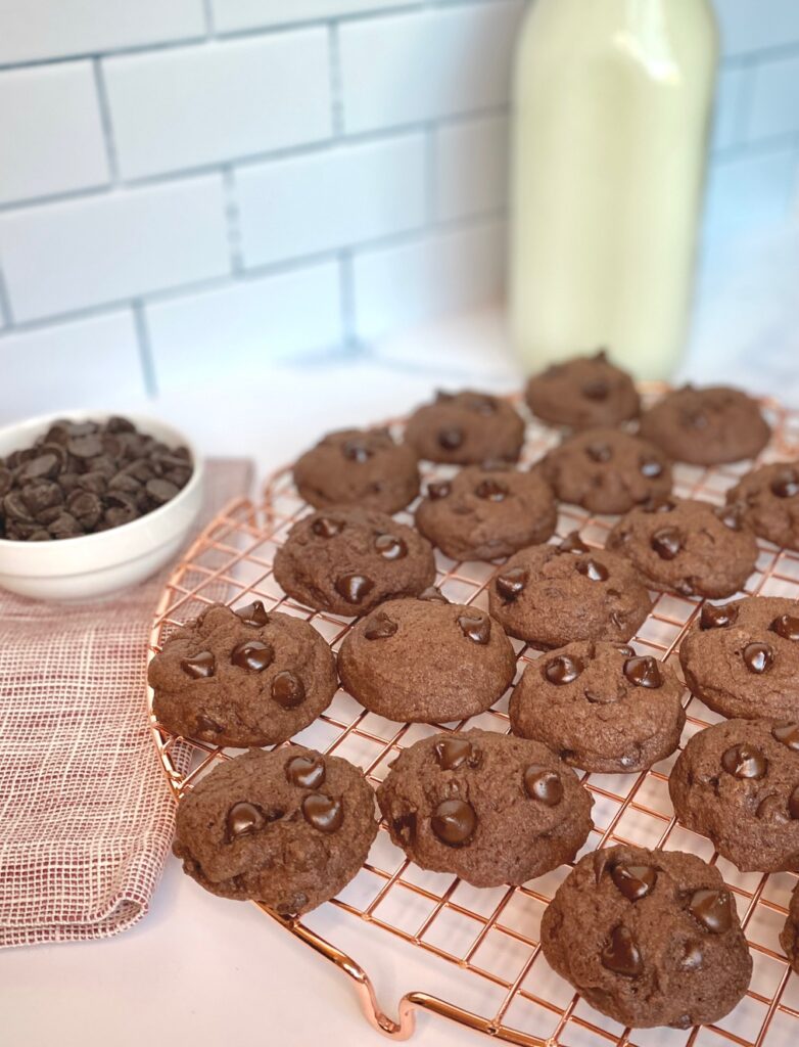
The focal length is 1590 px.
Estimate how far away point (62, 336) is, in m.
0.652
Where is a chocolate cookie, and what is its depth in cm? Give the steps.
Pixel: (484, 808)
Endpoints: (378, 790), (589, 822)
Apparent size = sqrt((589 - 378)^2 + (822 - 790)^2) = 213 px
True size: about 6.3 cm
Distance = focal length * true size / apparent size = 1590 * 6.3 / 213 = 47.0 cm
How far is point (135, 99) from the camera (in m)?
0.622
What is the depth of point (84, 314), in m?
0.654
